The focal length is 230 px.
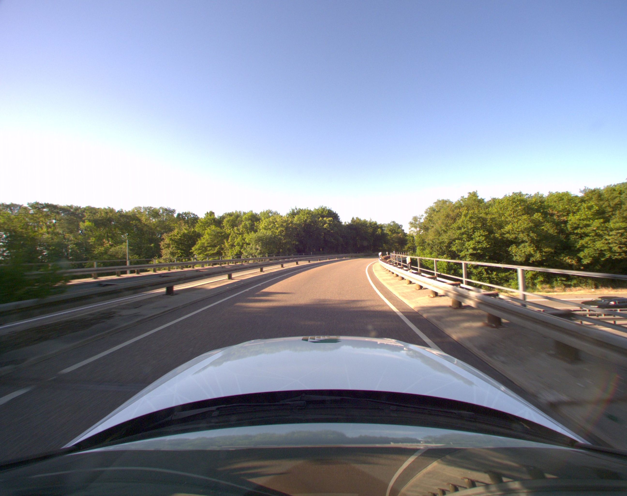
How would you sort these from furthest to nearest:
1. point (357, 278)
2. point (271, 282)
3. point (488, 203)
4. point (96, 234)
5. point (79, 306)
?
point (96, 234), point (488, 203), point (357, 278), point (271, 282), point (79, 306)

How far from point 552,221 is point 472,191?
80.3ft

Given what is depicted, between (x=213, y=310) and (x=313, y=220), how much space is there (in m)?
48.1

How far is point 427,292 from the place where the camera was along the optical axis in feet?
25.1

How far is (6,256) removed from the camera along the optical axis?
355 centimetres

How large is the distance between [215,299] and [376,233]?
7650 centimetres

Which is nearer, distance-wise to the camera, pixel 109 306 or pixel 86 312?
pixel 86 312

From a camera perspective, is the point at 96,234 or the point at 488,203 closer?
the point at 488,203

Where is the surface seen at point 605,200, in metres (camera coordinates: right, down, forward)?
(45.73, -7.24, 37.37)

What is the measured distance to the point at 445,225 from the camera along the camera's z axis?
42.8 meters

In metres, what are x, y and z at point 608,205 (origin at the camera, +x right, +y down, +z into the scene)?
(46.78, -6.43, 37.72)

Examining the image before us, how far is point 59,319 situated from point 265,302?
178 inches

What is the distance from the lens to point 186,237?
56.2 meters

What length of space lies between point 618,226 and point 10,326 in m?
58.4

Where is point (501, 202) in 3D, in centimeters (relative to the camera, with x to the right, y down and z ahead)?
(3181, -748, 4067)

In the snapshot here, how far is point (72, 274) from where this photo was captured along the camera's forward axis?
438 cm

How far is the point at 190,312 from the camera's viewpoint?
5.69 m

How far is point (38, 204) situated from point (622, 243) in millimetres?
147144

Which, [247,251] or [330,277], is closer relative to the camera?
[330,277]

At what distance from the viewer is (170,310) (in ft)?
18.8

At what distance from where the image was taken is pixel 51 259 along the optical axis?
4132mm

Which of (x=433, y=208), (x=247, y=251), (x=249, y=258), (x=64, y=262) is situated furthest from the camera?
(x=433, y=208)

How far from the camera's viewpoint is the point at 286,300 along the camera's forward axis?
23.3ft
